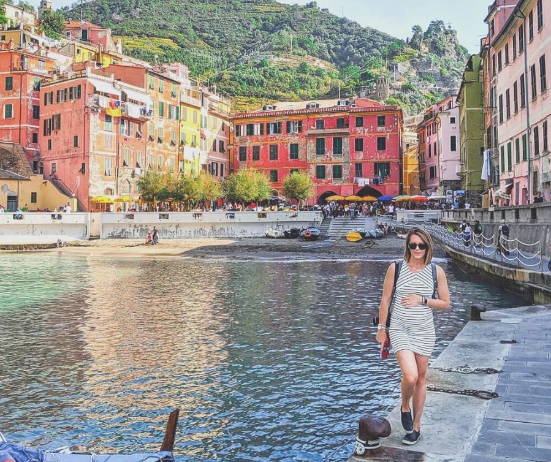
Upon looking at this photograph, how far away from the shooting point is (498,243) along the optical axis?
2392 centimetres

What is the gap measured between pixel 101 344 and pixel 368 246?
29563 mm

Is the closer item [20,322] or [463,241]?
[20,322]

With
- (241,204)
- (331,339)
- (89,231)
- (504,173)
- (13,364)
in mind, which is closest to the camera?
(13,364)

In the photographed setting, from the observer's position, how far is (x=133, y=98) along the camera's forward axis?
54.8 metres

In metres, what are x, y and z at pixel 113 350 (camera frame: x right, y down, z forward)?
(-3.61, 2.66, 12.38)

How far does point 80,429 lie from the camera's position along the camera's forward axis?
7693mm

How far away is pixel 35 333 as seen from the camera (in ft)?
46.6

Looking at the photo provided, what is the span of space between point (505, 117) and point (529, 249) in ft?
49.1

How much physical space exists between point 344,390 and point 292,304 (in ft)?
31.2

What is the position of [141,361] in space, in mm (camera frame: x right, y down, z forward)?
(-2729, 2673, 11315)

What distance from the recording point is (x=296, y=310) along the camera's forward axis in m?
17.5

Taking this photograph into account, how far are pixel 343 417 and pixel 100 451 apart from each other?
329 cm

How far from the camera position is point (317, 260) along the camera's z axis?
35.0 meters

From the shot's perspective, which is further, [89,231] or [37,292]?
[89,231]

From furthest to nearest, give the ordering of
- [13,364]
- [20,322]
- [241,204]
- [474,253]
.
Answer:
[241,204] → [474,253] → [20,322] → [13,364]

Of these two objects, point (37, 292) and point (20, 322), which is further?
point (37, 292)

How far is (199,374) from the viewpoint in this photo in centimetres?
1031

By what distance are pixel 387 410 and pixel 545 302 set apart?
966cm

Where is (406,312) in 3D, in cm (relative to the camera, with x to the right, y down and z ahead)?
(123, 76, 520)

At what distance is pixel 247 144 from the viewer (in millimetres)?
66955

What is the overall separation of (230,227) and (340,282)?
24835 millimetres

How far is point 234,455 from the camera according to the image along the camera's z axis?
22.2 feet
